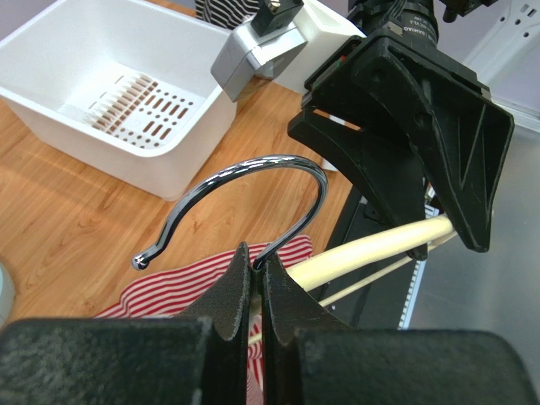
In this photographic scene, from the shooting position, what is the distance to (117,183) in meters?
0.628

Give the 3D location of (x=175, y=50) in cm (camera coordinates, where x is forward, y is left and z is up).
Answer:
(64.9, 17.0, 27.2)

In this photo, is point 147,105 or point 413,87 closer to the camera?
point 413,87

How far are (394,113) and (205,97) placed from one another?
573mm

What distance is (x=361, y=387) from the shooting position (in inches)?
1.19

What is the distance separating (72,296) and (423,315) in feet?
1.706

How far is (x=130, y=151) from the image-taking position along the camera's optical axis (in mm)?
455

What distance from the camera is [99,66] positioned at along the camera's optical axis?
0.718m

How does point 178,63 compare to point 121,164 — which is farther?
point 178,63

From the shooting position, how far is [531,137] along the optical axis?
0.744m

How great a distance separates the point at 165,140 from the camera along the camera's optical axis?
2.129 ft

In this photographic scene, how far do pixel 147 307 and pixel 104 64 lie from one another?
50.1 centimetres

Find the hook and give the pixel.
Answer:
[257,164]

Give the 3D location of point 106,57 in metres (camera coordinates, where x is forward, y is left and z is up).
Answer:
(0.719, 0.327, 0.291)

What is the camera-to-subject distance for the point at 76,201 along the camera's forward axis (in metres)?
0.604

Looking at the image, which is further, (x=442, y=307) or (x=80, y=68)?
(x=80, y=68)

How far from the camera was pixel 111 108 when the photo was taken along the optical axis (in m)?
0.678

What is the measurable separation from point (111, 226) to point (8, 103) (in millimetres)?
233
